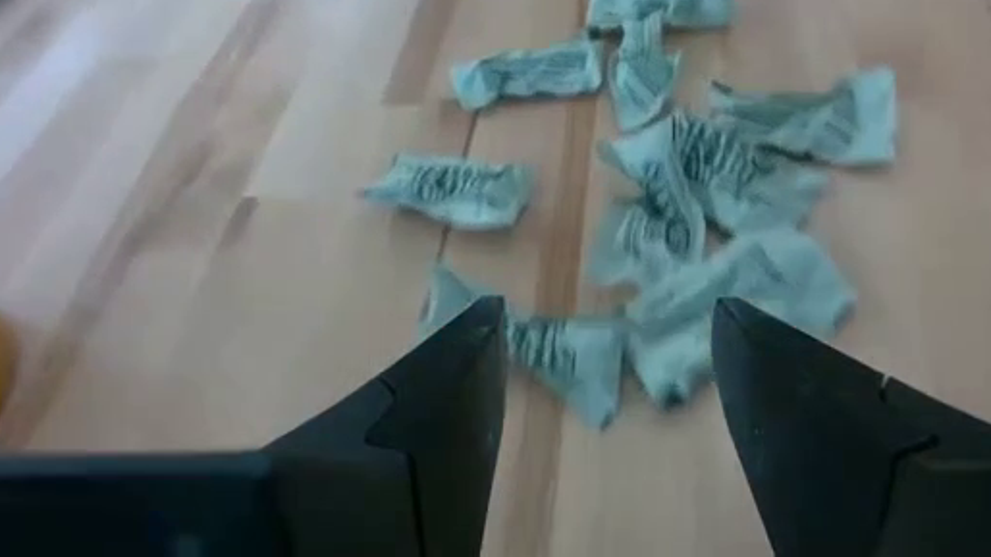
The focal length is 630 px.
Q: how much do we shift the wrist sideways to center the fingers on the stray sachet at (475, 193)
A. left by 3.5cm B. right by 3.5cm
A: A.
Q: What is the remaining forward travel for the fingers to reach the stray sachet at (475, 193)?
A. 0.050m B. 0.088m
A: B.
